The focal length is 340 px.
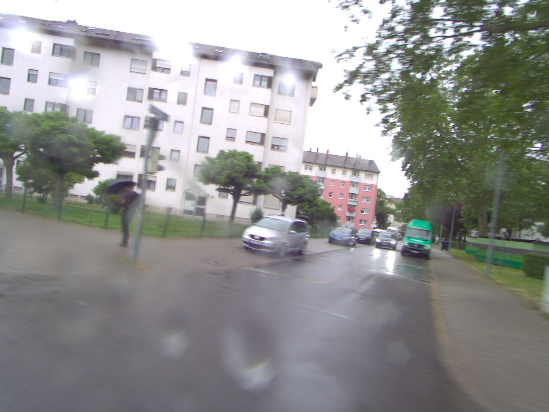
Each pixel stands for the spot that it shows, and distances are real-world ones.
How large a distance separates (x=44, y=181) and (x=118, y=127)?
546 inches

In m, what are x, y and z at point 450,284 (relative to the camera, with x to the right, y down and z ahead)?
(6.43, 2.78, 12.65)

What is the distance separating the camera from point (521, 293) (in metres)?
11.7

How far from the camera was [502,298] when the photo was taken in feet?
34.2

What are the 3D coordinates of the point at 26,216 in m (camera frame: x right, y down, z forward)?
(-10.27, 0.40, 13.52)

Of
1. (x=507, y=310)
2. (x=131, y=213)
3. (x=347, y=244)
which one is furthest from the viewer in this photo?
(x=347, y=244)

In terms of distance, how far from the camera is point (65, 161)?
16.6 meters

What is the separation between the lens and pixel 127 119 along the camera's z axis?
3377 cm

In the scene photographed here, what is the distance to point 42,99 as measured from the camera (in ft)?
105

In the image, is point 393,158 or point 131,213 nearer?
point 131,213

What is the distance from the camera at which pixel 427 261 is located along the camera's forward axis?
2410 cm

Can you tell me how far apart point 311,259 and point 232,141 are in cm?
2047

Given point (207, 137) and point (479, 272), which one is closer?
point (479, 272)

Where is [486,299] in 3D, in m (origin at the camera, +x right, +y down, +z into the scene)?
(5.94, 2.54, 9.74)

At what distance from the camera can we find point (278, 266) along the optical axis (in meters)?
11.7

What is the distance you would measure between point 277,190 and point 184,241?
1546 cm

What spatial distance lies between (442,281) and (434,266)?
22.4 ft

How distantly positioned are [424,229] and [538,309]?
18236mm

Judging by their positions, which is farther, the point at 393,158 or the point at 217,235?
the point at 393,158

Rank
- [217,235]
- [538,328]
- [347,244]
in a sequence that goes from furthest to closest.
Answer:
1. [347,244]
2. [217,235]
3. [538,328]

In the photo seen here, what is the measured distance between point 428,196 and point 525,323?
27.5m

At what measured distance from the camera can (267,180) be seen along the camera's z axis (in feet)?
90.4

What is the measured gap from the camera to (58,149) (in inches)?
589
